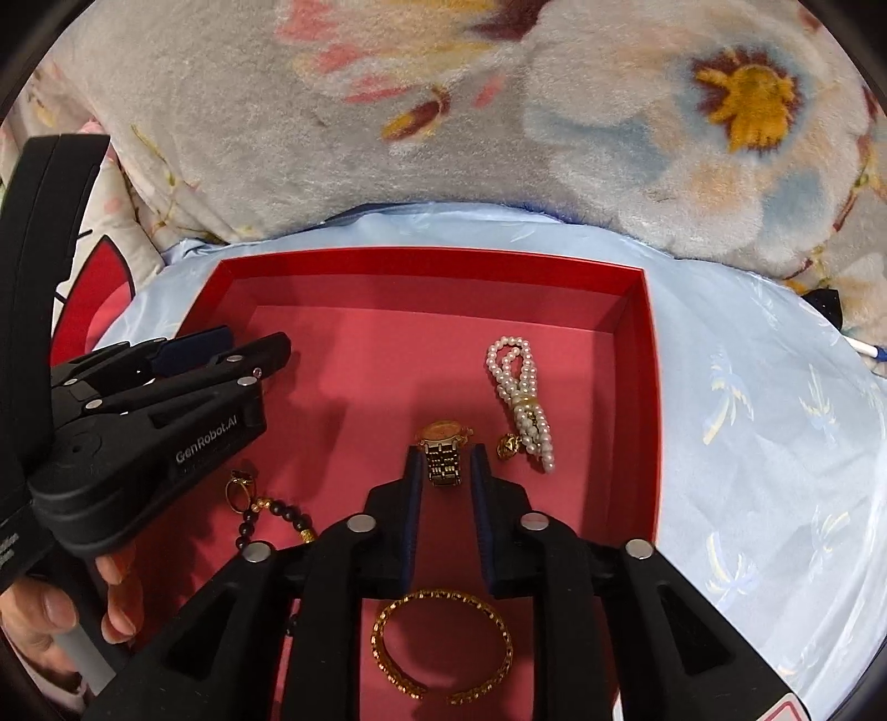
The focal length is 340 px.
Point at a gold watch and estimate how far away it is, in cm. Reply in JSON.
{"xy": [442, 439], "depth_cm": 13.3}
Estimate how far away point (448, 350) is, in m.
0.177
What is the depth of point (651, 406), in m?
0.104
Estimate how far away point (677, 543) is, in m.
0.115
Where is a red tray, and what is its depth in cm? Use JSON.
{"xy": [392, 331], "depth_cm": 18.8}
